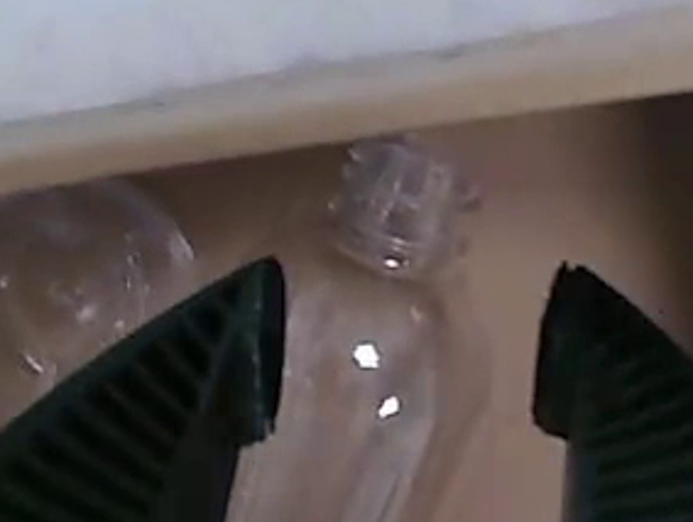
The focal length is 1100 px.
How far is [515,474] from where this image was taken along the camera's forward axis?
18.4 cm

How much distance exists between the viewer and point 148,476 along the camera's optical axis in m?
0.103

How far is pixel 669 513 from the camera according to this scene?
9.6 cm

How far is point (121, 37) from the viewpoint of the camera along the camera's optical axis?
0.176m

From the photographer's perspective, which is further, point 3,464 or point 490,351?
point 490,351

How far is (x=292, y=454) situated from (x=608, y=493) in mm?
98

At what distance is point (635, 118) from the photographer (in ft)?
0.540

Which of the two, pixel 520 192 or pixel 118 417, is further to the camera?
pixel 520 192

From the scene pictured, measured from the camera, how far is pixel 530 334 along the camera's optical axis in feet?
0.581

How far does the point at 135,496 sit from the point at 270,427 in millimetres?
36

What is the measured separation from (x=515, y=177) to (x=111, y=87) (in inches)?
2.64

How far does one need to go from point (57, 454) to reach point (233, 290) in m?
0.036

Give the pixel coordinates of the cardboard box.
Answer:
(282, 111)

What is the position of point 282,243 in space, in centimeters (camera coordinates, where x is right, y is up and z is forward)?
(-1.0, 0.3, 18.0)

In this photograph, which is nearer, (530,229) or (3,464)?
(3,464)

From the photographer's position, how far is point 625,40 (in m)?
0.126

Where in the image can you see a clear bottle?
(346, 452)

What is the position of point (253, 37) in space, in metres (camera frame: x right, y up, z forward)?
(-0.015, 0.035, 0.172)

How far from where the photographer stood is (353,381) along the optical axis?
7.26 inches
